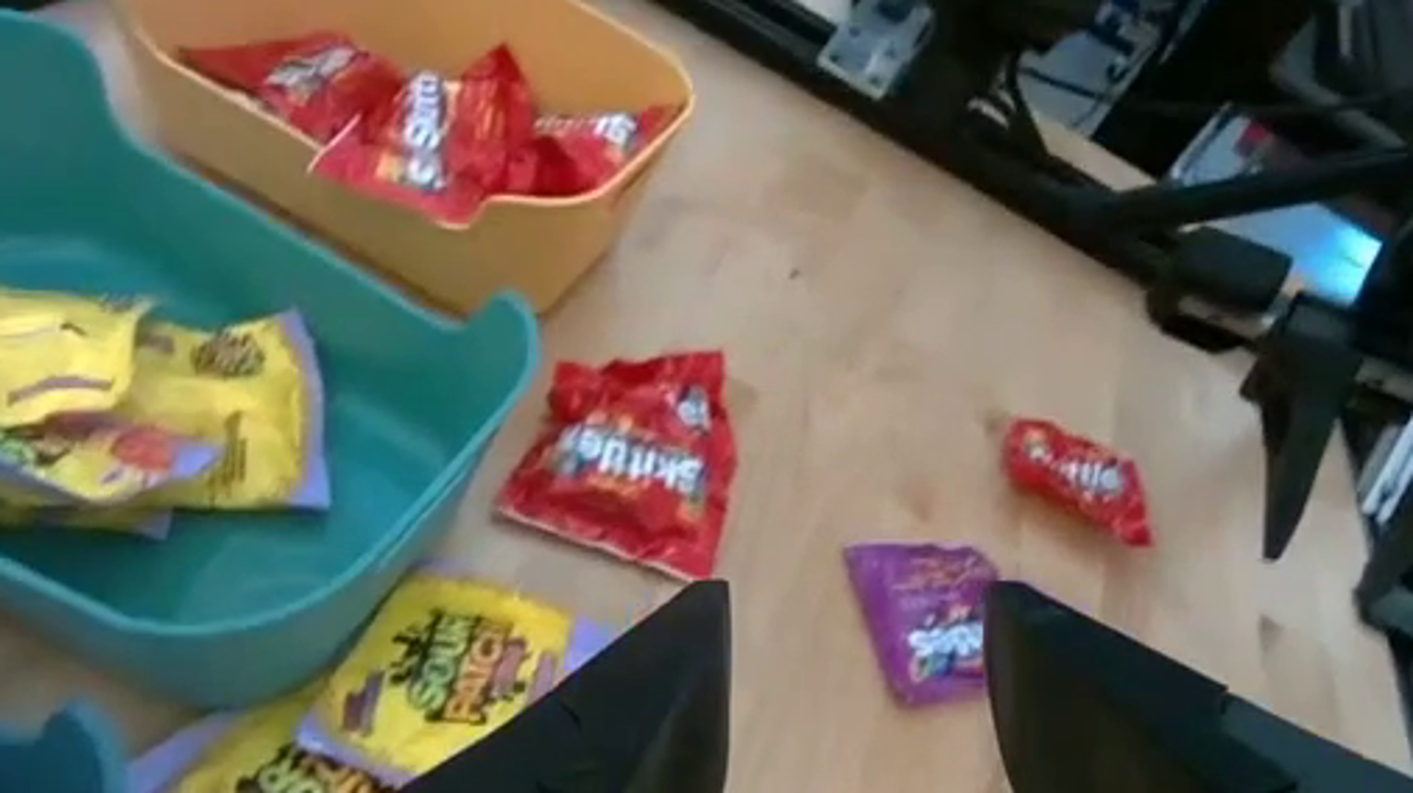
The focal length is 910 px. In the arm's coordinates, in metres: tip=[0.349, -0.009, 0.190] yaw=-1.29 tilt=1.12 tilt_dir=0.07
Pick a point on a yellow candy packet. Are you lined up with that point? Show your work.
Yellow candy packet: pixel (456, 657)
Spot straight below the gripper: below the picture
Offset right in the picture ≈ -0.044 m
Offset up in the picture ≈ 0.081 m
Picture right, in the arm's axes = (cos(yaw), sin(yaw)) = (cos(-1.29), sin(-1.29)) = (0.277, -0.961)
Picture up, in the arm's axes = (-sin(yaw), cos(yaw)) = (0.961, 0.277)
Move = offset right × picture right + offset up × picture up = -0.044 × (0.277, -0.961) + 0.081 × (0.961, 0.277) = (0.066, 0.065) m
New position = tip + move = (0.349, -0.009) + (0.066, 0.065) = (0.415, 0.056) m
Length of the move = √(0.066² + 0.065²) = 0.093 m
Lined up (within 0.02 m)? 0.093 ≥ 0.02, so no
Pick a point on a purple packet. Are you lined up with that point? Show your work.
Purple packet: pixel (922, 582)
Spot straight below the gripper: below the picture
Offset right in the picture ≈ 0.128 m
Offset up in the picture ≈ 0.157 m
Picture right, in the arm's axes = (cos(yaw), sin(yaw)) = (cos(-1.29), sin(-1.29)) = (0.277, -0.961)
Picture up, in the arm's axes = (-sin(yaw), cos(yaw)) = (0.961, 0.277)
Move = offset right × picture right + offset up × picture up = 0.128 × (0.277, -0.961) + 0.157 × (0.961, 0.277) = (0.186, -0.080) m
New position = tip + move = (0.349, -0.009) + (0.186, -0.080) = (0.535, -0.089) m
Length of the move = √(0.186² + (-0.080)²) = 0.202 m
Lined up (within 0.02 m)? 0.202 ≥ 0.02, so no
